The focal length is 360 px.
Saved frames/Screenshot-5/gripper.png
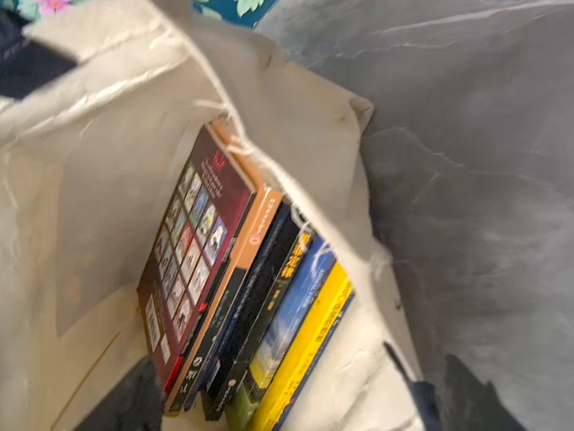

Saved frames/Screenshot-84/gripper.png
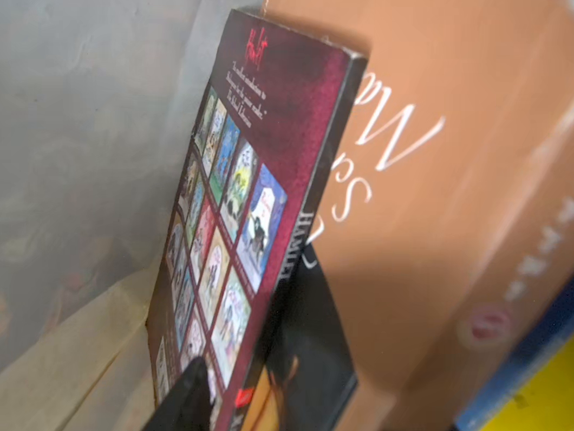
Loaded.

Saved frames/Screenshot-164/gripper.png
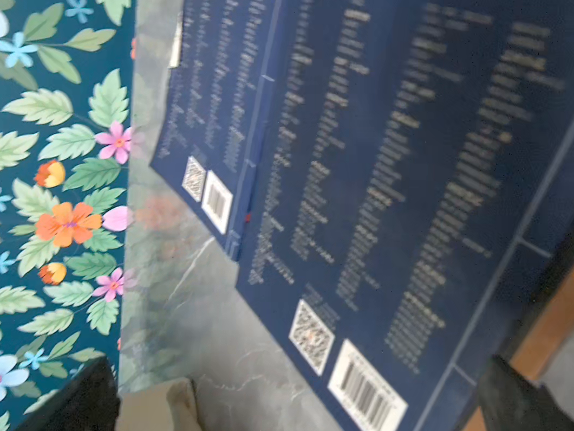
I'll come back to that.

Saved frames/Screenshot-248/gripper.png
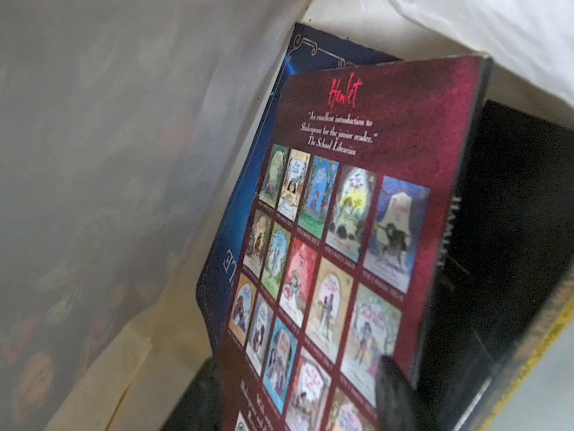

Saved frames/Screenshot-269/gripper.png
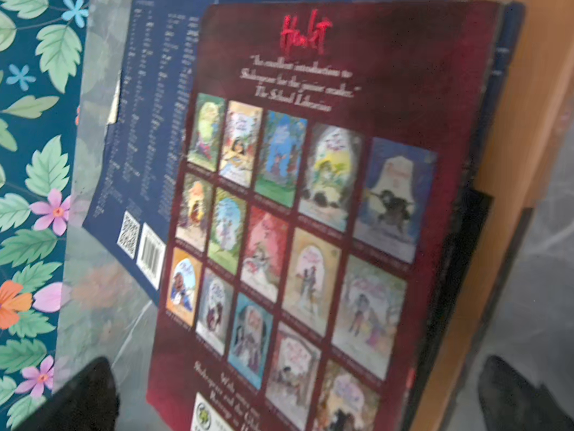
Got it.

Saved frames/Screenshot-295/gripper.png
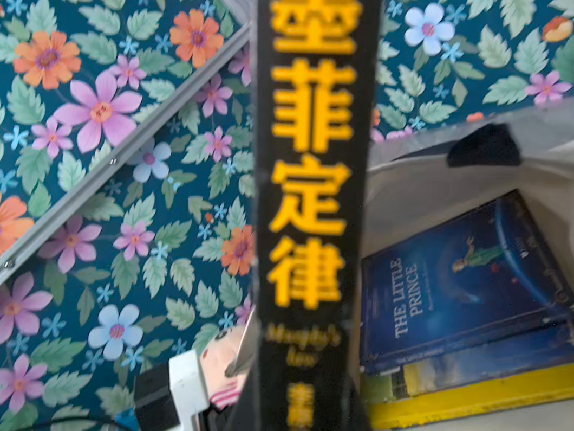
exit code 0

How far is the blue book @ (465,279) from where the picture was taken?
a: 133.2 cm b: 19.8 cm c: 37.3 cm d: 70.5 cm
c
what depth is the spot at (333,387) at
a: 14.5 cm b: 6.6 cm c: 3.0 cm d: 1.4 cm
b
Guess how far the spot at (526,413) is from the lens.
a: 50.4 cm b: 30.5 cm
b
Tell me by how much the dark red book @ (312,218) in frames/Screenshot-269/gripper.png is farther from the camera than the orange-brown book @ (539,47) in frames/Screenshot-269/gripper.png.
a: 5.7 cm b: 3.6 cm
b
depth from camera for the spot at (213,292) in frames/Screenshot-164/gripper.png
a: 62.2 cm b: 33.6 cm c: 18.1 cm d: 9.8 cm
b
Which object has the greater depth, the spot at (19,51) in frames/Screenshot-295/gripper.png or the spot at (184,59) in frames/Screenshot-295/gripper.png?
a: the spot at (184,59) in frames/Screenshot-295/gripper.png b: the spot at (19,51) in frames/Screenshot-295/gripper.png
a
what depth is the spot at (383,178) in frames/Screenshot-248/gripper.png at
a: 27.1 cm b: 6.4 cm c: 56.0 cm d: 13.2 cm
d
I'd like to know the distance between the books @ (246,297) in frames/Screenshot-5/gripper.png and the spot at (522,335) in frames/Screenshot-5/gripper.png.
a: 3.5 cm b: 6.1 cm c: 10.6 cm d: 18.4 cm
d
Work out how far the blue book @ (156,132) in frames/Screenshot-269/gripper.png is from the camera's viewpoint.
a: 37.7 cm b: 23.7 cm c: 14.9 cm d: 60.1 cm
b
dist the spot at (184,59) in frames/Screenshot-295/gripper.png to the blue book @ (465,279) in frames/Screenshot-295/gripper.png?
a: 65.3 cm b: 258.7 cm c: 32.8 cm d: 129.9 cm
a
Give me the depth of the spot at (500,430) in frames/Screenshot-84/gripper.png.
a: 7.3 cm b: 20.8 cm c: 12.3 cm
c
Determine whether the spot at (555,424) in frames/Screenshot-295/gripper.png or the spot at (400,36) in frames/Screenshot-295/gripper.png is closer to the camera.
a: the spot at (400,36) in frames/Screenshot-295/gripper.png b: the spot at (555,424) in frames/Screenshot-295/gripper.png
b
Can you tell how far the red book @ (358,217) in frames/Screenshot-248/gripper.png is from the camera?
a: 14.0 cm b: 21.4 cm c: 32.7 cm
a
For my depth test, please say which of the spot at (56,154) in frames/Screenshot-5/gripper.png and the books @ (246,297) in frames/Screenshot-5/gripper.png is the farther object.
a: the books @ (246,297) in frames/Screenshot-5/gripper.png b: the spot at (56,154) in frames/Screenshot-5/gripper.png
a
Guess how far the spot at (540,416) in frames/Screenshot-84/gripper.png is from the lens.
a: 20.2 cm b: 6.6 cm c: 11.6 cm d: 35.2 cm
c
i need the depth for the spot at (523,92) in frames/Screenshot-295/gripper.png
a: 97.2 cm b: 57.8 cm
b
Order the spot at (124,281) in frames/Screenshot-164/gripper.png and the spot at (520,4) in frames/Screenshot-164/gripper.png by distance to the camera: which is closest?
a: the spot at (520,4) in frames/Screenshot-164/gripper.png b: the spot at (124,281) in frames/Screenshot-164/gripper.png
a
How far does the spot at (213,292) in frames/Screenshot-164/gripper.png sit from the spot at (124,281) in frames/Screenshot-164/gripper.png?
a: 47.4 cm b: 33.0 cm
b
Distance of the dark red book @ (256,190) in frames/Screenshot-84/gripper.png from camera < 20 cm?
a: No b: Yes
b
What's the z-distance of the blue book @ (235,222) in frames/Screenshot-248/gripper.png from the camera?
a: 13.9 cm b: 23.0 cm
b
